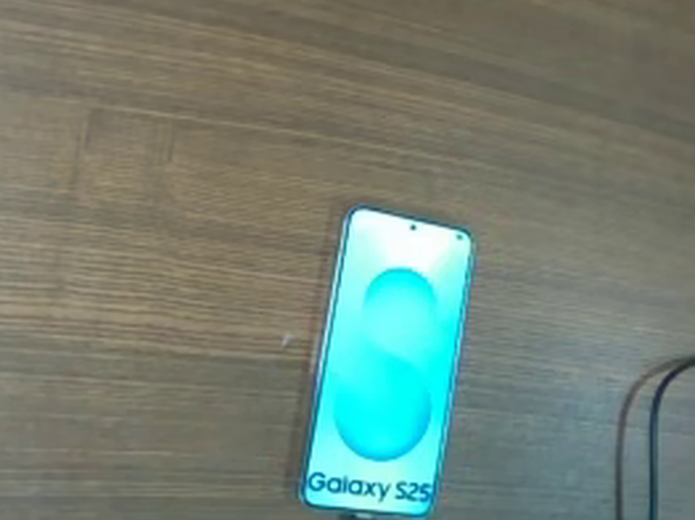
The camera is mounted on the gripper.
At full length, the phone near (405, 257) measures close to 0.145m.
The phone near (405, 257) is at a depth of 0.425m.
